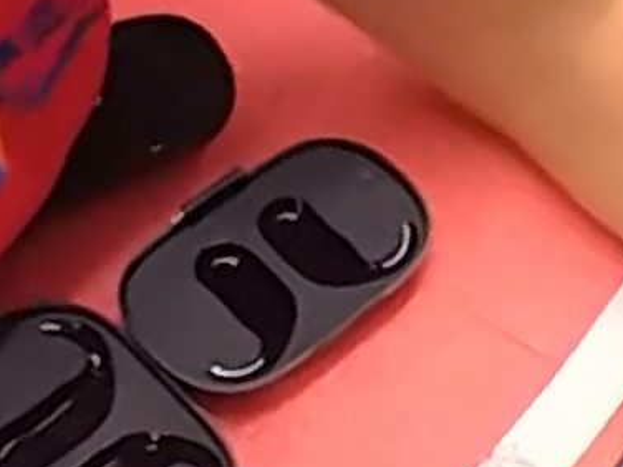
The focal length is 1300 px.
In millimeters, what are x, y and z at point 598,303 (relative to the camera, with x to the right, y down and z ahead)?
(83, 20, 370)

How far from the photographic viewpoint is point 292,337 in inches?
14.11

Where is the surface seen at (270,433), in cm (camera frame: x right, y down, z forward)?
(-1.1, 5.4, 35.5)

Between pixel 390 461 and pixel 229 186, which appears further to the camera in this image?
pixel 229 186

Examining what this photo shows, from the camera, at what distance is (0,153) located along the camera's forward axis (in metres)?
0.324

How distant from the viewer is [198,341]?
14.06 inches

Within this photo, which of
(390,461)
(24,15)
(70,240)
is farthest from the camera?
(70,240)

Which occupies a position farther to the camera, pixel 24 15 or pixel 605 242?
pixel 605 242

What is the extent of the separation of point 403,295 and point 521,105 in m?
0.064

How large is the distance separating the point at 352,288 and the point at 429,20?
77 mm

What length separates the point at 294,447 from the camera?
35.2cm

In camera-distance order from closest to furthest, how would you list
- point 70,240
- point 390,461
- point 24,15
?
point 24,15, point 390,461, point 70,240

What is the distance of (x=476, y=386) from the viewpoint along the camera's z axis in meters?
0.358

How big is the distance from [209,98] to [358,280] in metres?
0.102

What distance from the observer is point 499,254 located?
382 millimetres

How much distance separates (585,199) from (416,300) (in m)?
0.059

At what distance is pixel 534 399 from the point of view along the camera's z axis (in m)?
0.355

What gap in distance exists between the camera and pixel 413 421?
0.352m

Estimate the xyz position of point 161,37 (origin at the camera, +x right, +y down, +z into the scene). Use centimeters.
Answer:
(-4.8, -6.3, 43.8)

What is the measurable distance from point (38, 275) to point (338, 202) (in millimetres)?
87

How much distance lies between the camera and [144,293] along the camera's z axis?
1.208 feet

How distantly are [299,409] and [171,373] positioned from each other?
3.6cm
